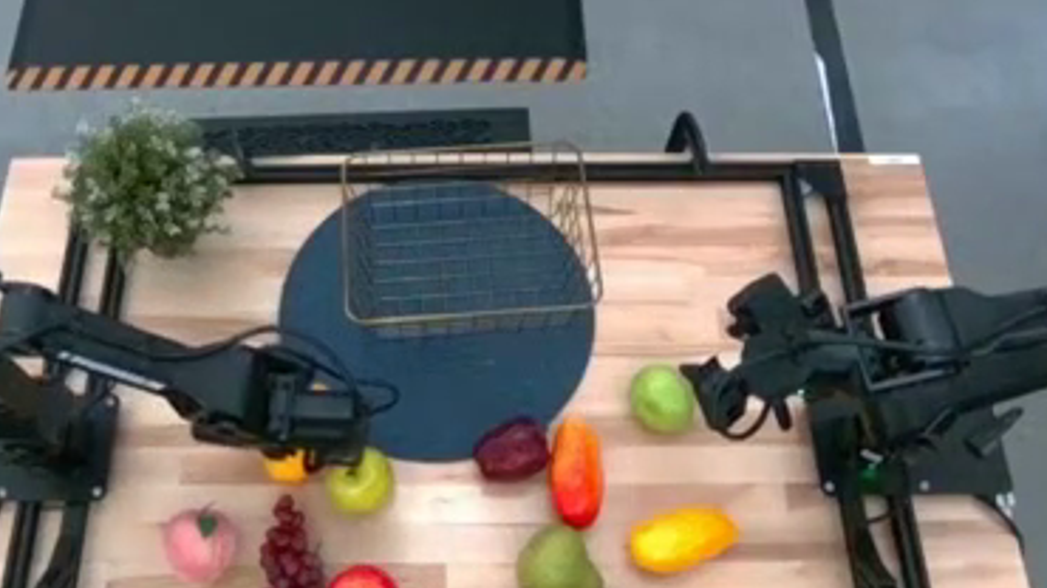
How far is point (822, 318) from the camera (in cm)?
88.3
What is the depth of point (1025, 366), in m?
0.83
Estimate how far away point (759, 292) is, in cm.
81.9
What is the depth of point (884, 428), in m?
0.90
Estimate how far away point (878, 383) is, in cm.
72.3
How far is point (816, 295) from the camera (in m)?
0.88
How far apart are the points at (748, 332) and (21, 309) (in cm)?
60.0
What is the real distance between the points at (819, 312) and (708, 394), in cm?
15.9
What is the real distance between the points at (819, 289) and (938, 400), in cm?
15.8
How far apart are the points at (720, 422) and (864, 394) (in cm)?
12.6
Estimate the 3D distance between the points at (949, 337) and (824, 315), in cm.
18.6
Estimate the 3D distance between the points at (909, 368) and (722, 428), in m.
0.17
